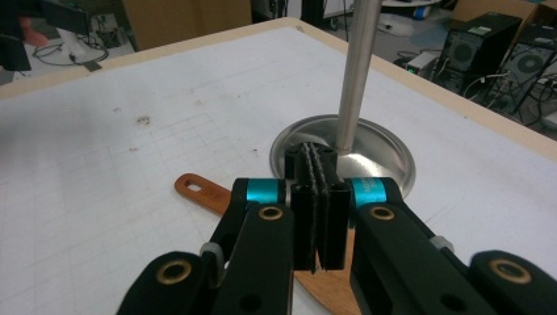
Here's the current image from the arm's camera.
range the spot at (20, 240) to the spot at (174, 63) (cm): 33.4
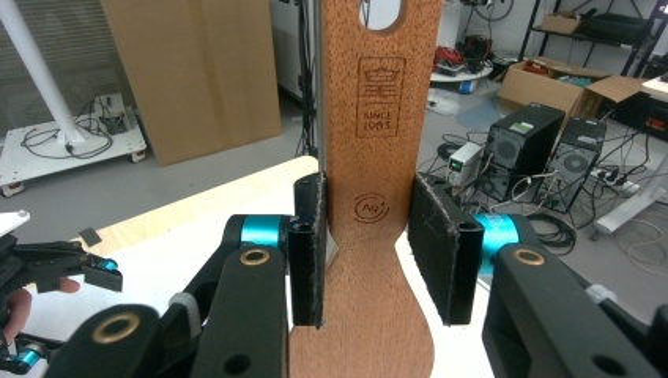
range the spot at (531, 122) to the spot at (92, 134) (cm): 237.2
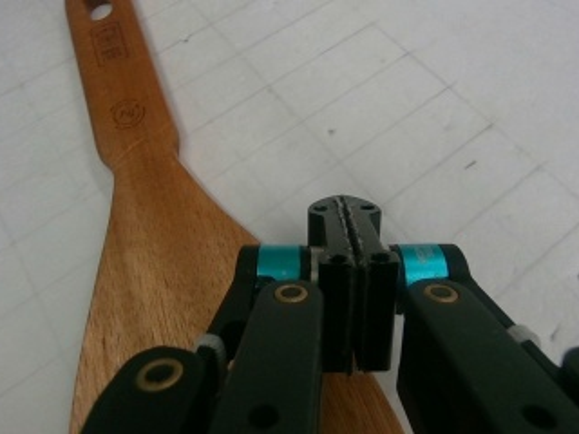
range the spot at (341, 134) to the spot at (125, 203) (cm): 7.1
